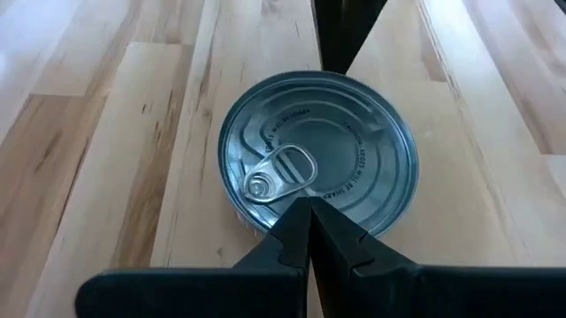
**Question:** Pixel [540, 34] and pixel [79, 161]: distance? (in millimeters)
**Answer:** 343 millimeters

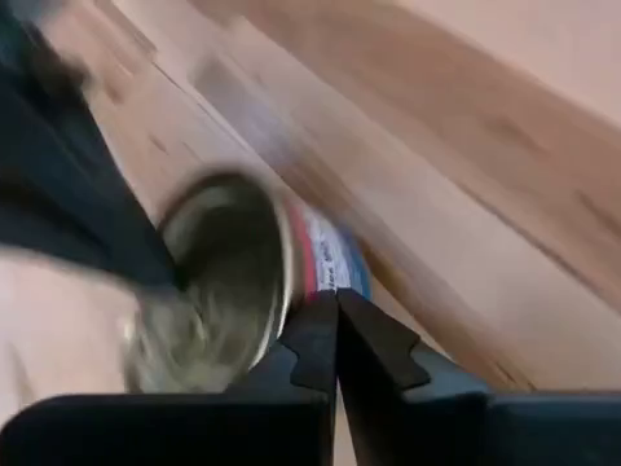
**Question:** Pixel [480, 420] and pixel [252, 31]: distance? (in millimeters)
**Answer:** 231 millimeters

